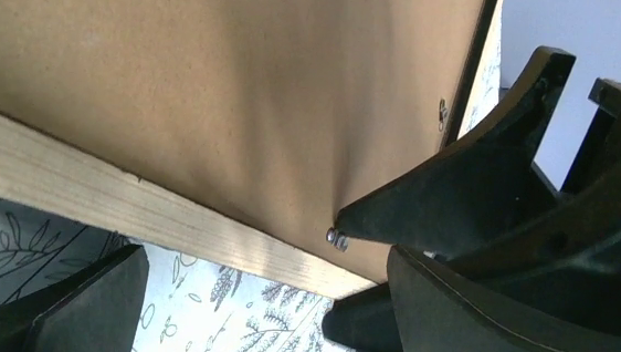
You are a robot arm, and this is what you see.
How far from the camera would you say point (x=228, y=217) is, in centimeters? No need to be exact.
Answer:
Around 16 cm.
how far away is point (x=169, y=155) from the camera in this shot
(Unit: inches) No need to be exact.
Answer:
Around 5 in.
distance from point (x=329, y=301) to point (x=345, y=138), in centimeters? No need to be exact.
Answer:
Around 10 cm.
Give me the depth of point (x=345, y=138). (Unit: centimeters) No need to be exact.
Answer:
Around 23 cm.
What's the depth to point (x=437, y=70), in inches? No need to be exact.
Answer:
Around 13 in.
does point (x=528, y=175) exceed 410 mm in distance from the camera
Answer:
No.
